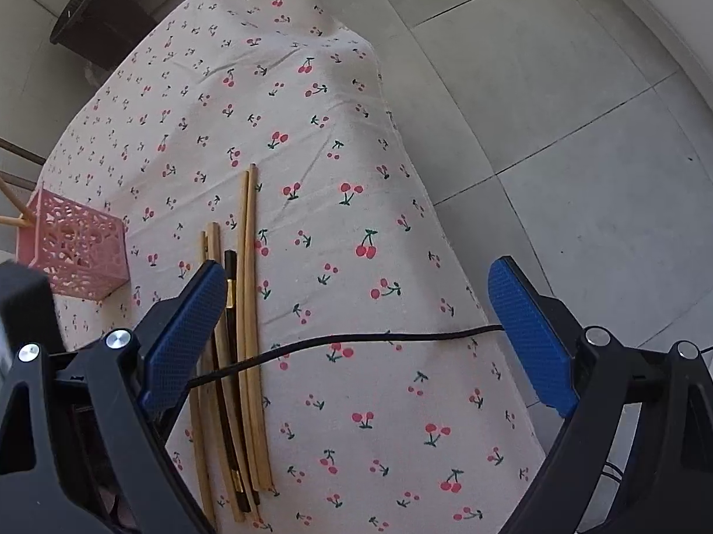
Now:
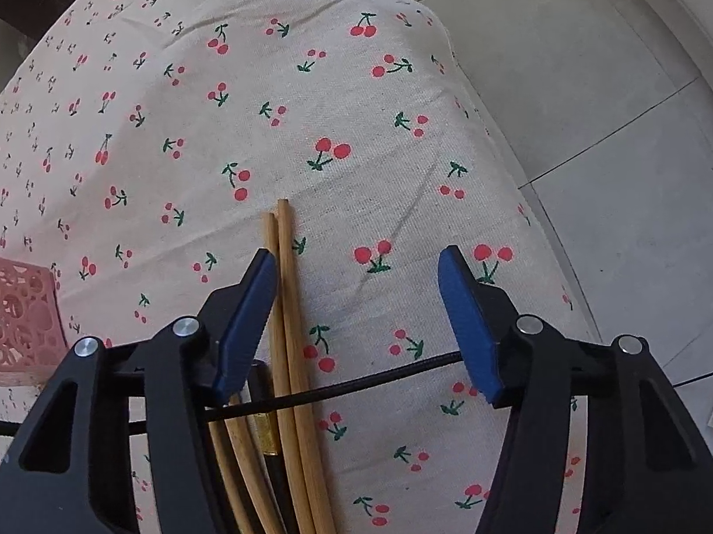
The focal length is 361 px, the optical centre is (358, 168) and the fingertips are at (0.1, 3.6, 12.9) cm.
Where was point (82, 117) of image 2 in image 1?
[148, 125]
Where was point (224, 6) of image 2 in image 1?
[232, 57]
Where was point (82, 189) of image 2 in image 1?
[148, 167]
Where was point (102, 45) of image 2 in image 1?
[160, 80]
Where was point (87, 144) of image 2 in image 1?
[152, 141]
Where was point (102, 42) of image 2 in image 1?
[160, 77]
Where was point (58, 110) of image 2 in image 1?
[131, 121]
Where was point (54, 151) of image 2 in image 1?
[129, 147]
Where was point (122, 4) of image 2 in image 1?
[172, 51]
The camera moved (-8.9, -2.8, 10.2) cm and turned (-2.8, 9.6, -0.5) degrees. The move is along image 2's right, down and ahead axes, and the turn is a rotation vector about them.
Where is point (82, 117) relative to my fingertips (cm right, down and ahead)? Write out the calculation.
In image 1: (148, 125)
Lens distortion: too large to triangulate
Estimated depth: about 17.5 cm
Right of the camera: about -17.3 cm
Down from the camera: about -3.2 cm
Offset = (right, down, depth) - fingertips = (-17.3, -3.2, 17.5) - (0.1, 3.6, 12.9) = (-17.4, -6.8, 4.6) cm
Between the fingers? no
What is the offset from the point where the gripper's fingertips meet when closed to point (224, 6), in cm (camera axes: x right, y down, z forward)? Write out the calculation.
In image 1: (232, 57)
Lens distortion: noticeable, but triangulation still works here
Without the rotation = (232, 57) rotated by (2.8, -9.6, 0.5) degrees = (157, 26)
Parallax in x = 157 - 224 = -67 px
Pixels from centre = 157 - 358 = -201 px
Depth = (focal length * move right - pixels from centre * move ahead) / parallax = (361 * (-8.9) - (-201) * 10.2) / (-67) = (-3212.9 - (-2050.2)) / (-67) = -1162.7 / (-67) = 17.4 cm
Right of the camera: about -7.3 cm
Down from the camera: about -8.9 cm
Offset = (right, down, depth) - fingertips = (-7.3, -8.9, 17.4) - (0.1, 3.6, 12.9) = (-7.4, -12.5, 4.5) cm
Between the fingers? no
